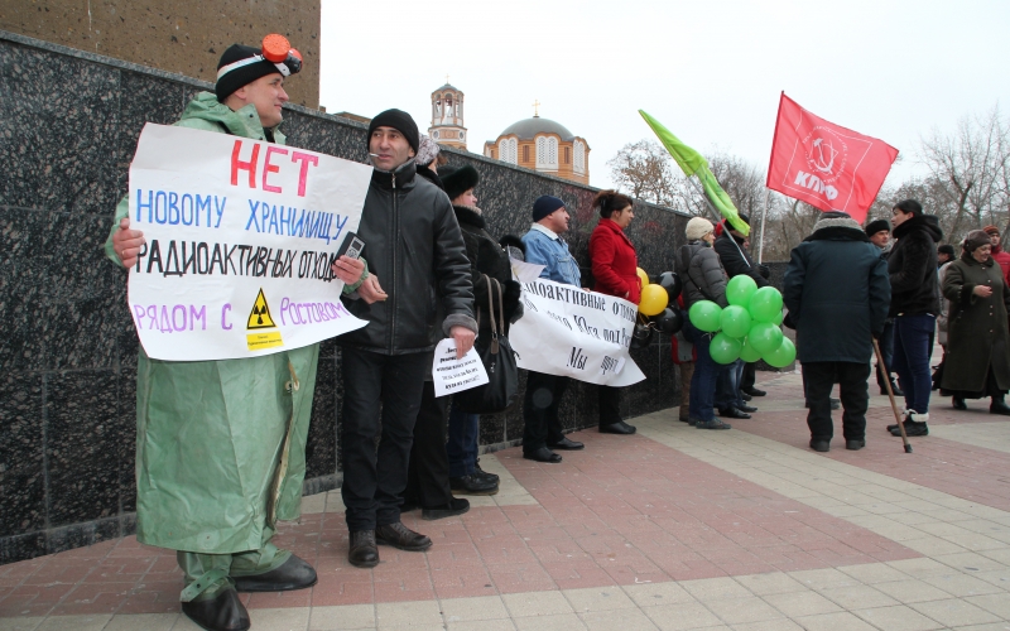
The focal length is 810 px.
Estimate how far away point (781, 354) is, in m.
6.949
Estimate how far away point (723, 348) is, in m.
7.082
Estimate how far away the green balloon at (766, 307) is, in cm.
684.0
